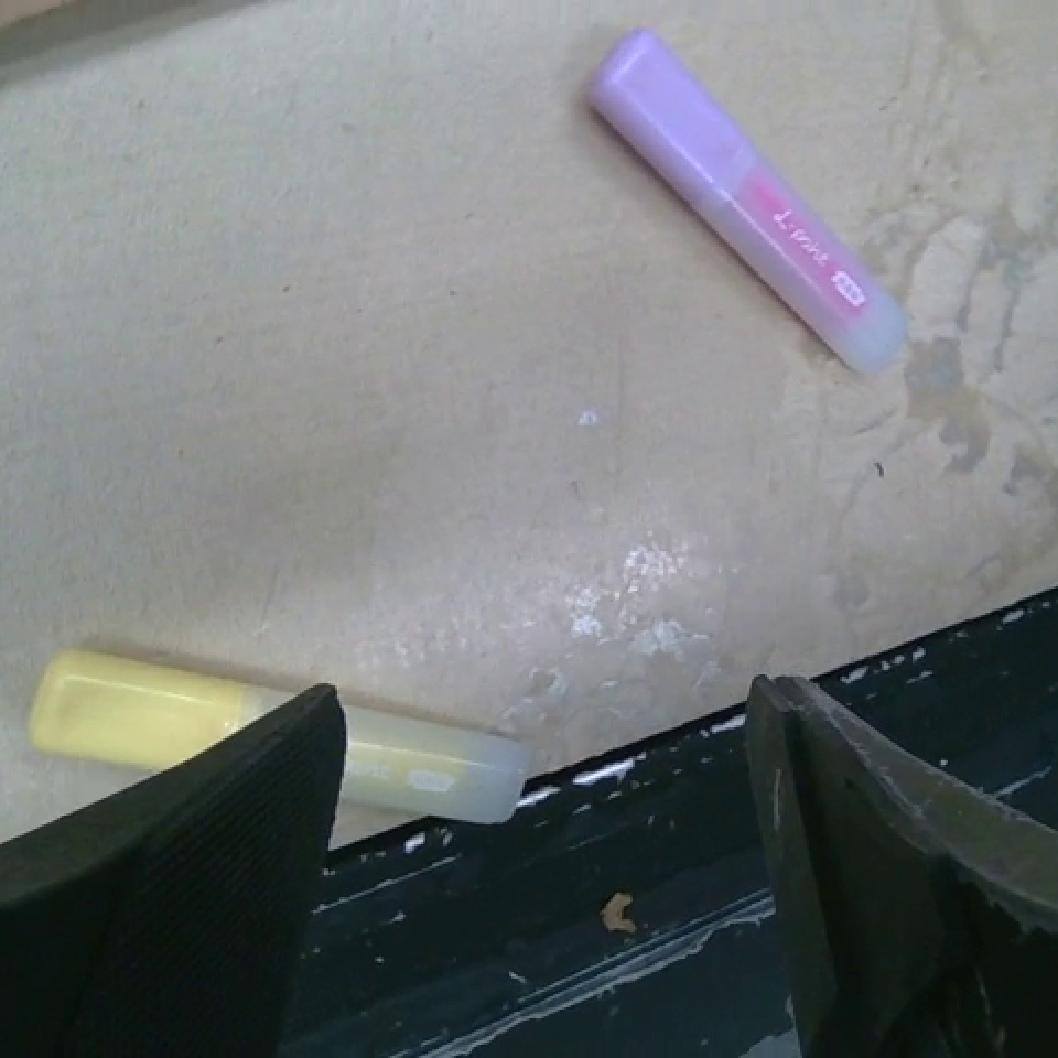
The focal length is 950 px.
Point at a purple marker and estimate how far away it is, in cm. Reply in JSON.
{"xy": [653, 100], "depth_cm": 23.6}
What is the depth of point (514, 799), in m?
0.254
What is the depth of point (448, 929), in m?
0.261
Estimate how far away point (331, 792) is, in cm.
14.1
